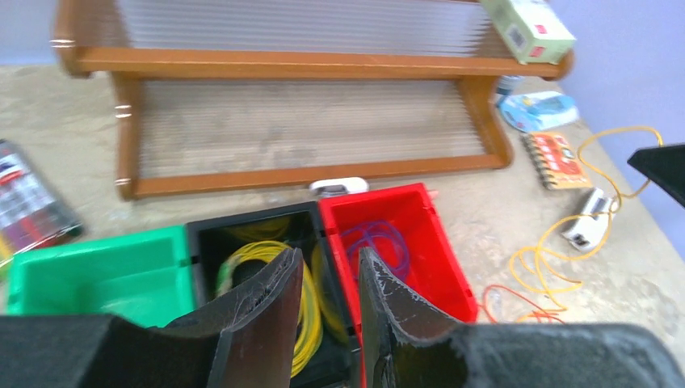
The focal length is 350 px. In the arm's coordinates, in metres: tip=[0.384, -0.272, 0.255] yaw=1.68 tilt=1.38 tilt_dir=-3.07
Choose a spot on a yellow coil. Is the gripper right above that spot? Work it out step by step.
Yellow coil: pixel (243, 260)
Spot straight below the gripper: (286, 341)
Gap right in the image ~ -0.051 m
Gap up in the image ~ 0.069 m
Image right, in the arm's axes = (cos(yaw), sin(yaw)) = (cos(1.68), sin(1.68)) = (-0.109, 0.994)
Image up, in the arm's axes = (-sin(yaw), cos(yaw)) = (-0.994, -0.109)
Move = gap right * image right + gap up * image up = -0.051 * (-0.109, 0.994) + 0.069 * (-0.994, -0.109) = (-0.063, -0.058) m
Target = tip + move = (0.384, -0.272) + (-0.063, -0.058) = (0.321, -0.330) m
Length of the move = sqrt((-0.063)**2 + (-0.058)**2) = 0.086 m
Lined up (within 0.02 m)? 0.086 >= 0.02, so no
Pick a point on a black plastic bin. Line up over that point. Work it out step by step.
Black plastic bin: pixel (251, 221)
Spot straight below the gripper: (286, 341)
Gap right in the image ~ -0.046 m
Gap up in the image ~ 0.088 m
Image right, in the arm's axes = (cos(yaw), sin(yaw)) = (cos(1.68), sin(1.68)) = (-0.109, 0.994)
Image up, in the arm's axes = (-sin(yaw), cos(yaw)) = (-0.994, -0.109)
Move = gap right * image right + gap up * image up = -0.046 * (-0.109, 0.994) + 0.088 * (-0.994, -0.109) = (-0.082, -0.055) m
Target = tip + move = (0.384, -0.272) + (-0.082, -0.055) = (0.302, -0.327) m
Length of the move = sqrt((-0.082)**2 + (-0.055)**2) = 0.099 m
Lined up before the move (within 0.02 m)? 0.099 >= 0.02, so no
